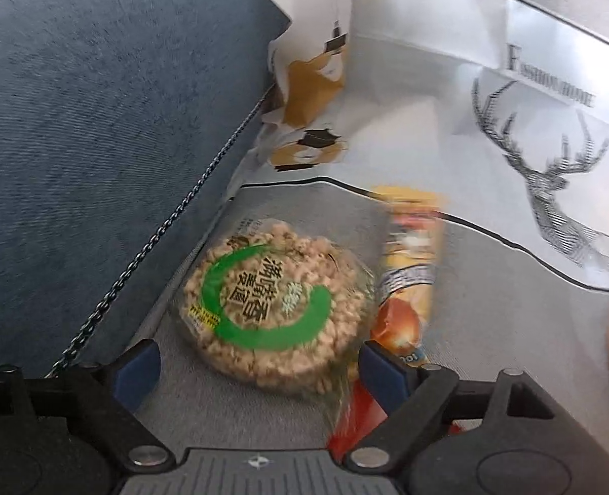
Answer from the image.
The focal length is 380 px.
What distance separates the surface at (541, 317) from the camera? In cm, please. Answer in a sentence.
The range from the camera to the surface at (541, 317) is 20.3 centimetres.
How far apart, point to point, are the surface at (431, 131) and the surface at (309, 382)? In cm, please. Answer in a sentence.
A string stretched from the surface at (431, 131) to the surface at (309, 382) would measure 26.6 centimetres.
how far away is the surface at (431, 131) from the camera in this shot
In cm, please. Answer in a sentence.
The picture puts the surface at (431, 131) at a depth of 32.3 centimetres.
